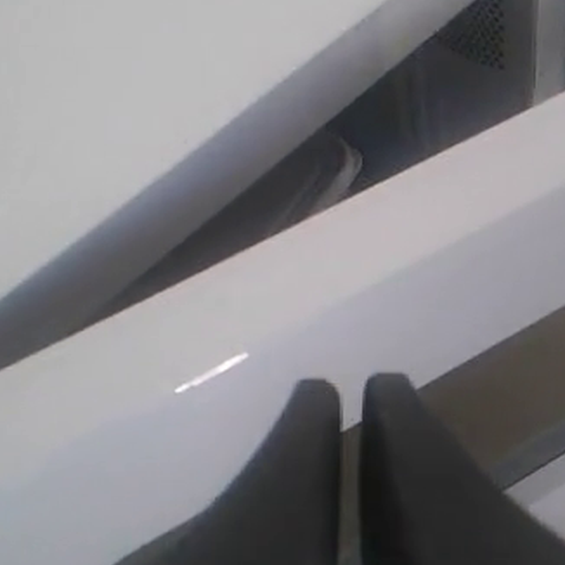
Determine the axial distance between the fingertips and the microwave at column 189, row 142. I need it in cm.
12.8 centimetres

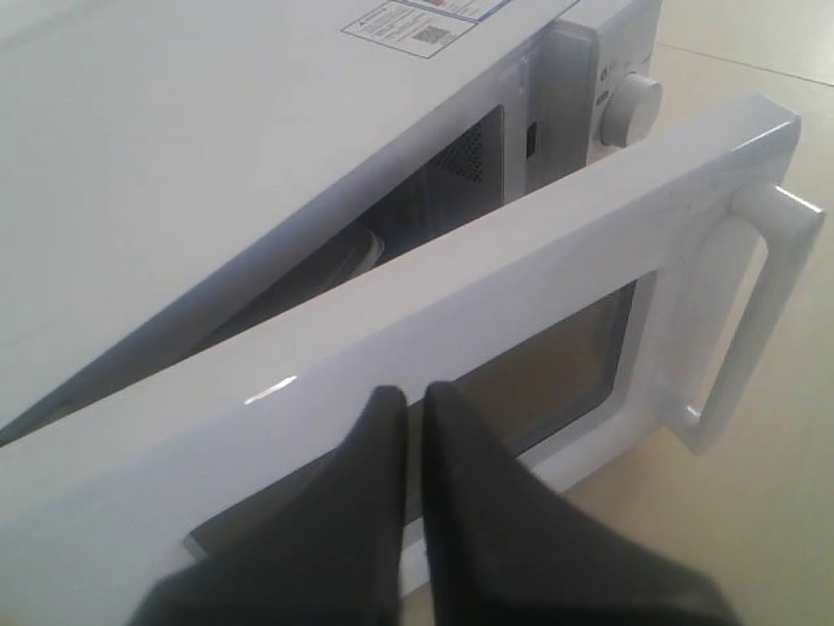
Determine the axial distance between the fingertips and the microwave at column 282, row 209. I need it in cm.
15.7 centimetres

